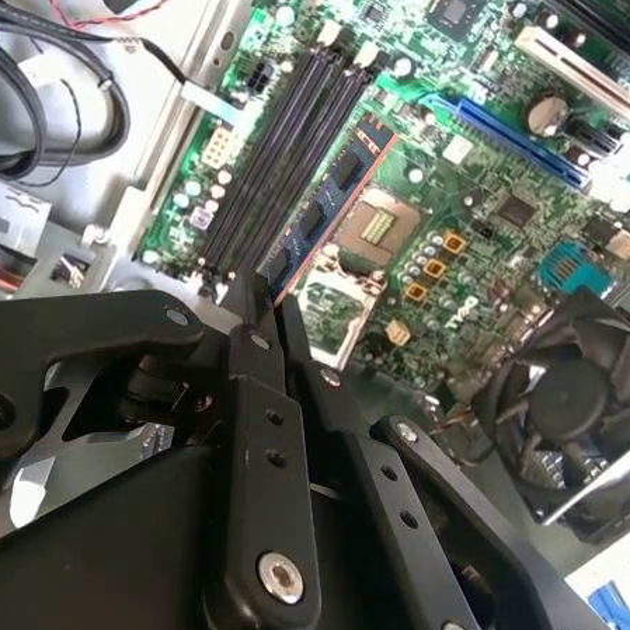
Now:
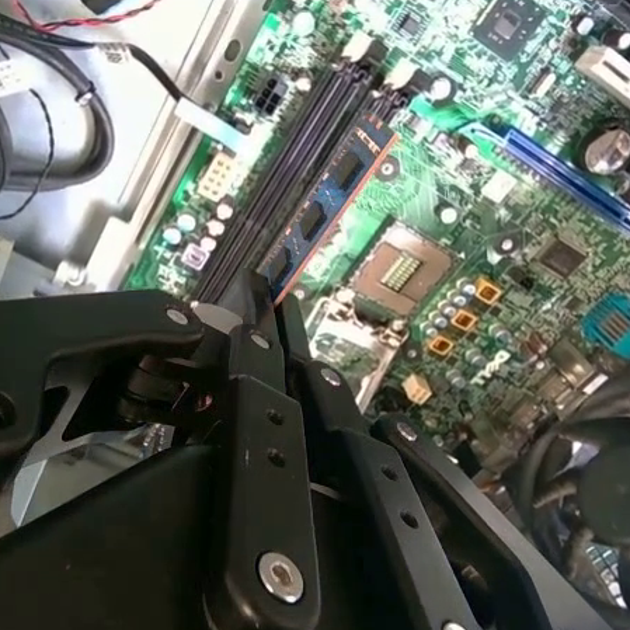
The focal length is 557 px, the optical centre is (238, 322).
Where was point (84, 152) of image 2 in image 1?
[105, 131]
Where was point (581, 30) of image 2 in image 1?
[516, 13]
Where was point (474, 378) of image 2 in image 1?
[448, 322]
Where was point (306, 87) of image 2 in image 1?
[289, 69]
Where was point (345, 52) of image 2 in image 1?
[320, 38]
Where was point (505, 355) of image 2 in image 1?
[474, 301]
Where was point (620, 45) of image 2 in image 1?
[548, 25]
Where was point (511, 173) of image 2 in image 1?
[467, 137]
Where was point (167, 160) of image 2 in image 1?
[176, 135]
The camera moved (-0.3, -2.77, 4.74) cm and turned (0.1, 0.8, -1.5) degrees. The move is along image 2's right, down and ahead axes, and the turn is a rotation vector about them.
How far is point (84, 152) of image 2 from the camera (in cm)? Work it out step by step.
Match in image 1: (105, 131)
Lens distortion: small
Without the rotation = (105, 131) rotated by (-0.1, -0.8, 1.5) degrees = (102, 128)
Disparity in y = 128 - 152 = -24 px
Pixels from centre = 128 - 322 = -194 px
Depth = (focal length * move down - pixels from centre * move ahead) / disparity = (557 * (-2.77) - (-194) * 4.74) / (-24) = (-1542.89 - (-919.56)) / (-24) = -623.33 / (-24) = 26.0 cm
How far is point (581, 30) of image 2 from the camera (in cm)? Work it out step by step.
Match in image 1: (516, 13)
Lens distortion: small
Without the rotation = (516, 13) rotated by (-0.1, -0.8, 1.5) degrees = (514, 24)
Disparity in x = 514 - 581 = -67 px
Pixels from centre = 514 - 238 = 276 px
Depth = (focal length * move right - pixels from centre * move ahead) / disparity = (557 * (-0.3) - 276 * 4.74) / (-67) = (-167.1 - 1308.24) / (-67) = -1475.34 / (-67) = 22.0 cm
